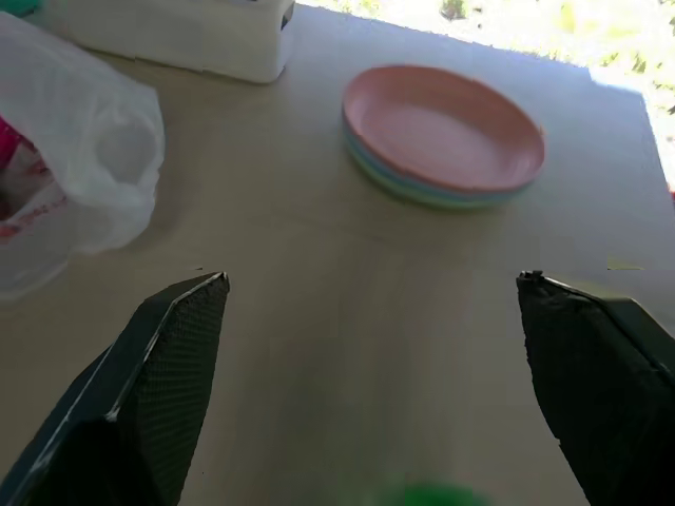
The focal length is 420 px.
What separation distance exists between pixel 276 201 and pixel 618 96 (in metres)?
0.47

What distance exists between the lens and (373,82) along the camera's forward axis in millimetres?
424

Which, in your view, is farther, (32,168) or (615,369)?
(32,168)

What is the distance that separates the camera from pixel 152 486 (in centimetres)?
6.1

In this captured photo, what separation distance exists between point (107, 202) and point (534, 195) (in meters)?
0.34

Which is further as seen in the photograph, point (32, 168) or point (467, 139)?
point (467, 139)

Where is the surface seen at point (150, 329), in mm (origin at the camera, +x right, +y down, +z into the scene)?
(-30, 12, 67)

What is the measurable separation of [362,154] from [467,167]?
0.10 meters

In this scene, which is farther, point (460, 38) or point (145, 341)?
point (460, 38)

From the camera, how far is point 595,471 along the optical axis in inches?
2.71

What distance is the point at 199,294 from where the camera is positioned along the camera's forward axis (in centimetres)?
8.4

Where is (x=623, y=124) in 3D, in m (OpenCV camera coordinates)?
(0.339, -0.149, 0.478)

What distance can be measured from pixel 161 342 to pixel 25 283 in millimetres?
261

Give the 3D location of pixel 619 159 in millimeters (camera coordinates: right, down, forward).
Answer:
(300, -98, 430)

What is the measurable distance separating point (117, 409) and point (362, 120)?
380 millimetres

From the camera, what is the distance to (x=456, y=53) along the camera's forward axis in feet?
1.77

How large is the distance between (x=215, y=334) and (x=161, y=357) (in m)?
0.03

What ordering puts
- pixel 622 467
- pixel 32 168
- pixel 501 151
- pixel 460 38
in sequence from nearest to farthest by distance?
pixel 622 467 → pixel 32 168 → pixel 501 151 → pixel 460 38

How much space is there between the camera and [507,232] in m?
0.34

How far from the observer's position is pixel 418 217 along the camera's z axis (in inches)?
13.51

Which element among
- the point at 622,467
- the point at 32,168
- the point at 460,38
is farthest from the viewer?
the point at 460,38

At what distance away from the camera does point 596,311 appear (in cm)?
7.2

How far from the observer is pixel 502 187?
13.41 inches
